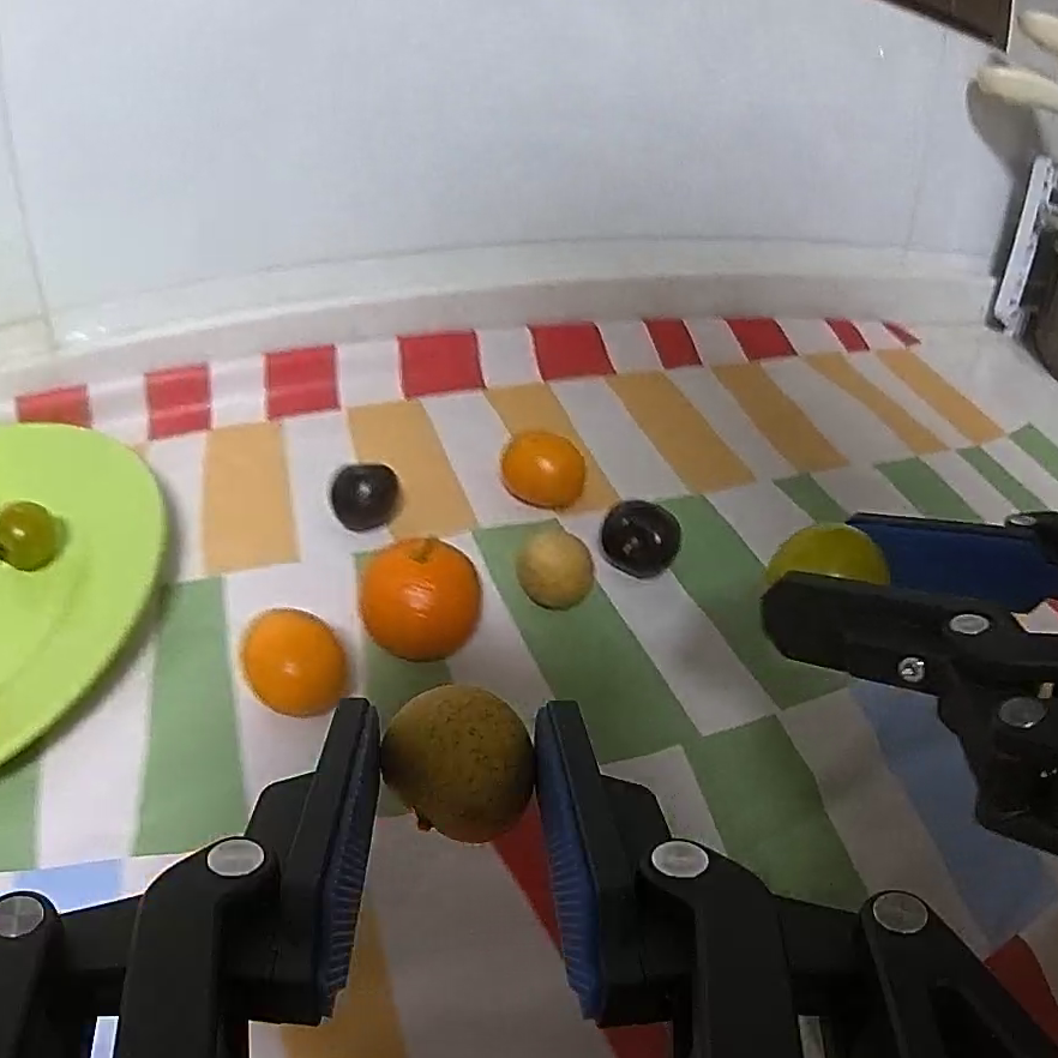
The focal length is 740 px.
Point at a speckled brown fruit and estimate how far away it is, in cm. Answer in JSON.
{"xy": [460, 761], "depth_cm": 11.2}
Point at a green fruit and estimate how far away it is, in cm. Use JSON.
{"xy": [24, 536], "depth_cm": 25.6}
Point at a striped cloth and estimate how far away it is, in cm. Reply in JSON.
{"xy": [705, 440], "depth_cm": 34.7}
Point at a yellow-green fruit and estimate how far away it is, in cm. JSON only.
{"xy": [825, 554], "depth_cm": 14.8}
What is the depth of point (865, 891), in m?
0.171
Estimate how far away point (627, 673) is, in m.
0.238
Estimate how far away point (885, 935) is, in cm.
6.1
